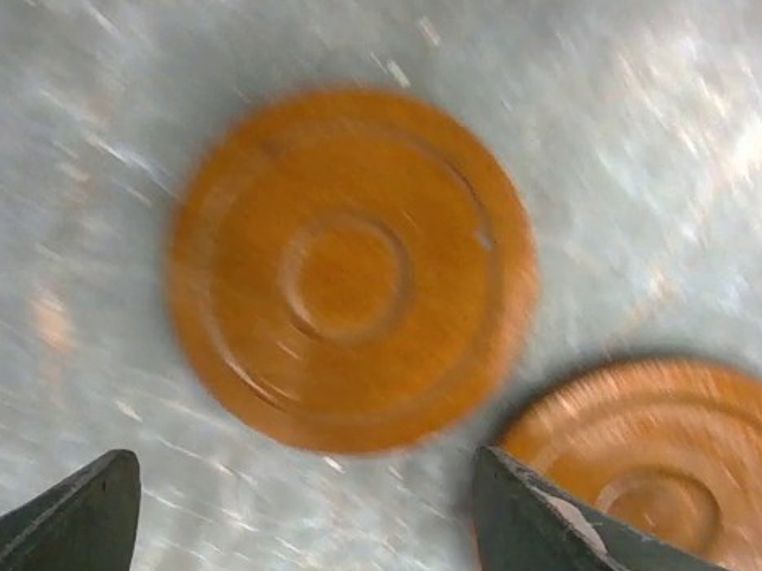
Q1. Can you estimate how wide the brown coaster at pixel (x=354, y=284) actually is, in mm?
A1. around 109 mm

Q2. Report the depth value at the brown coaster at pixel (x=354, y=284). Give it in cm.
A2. around 20.9 cm

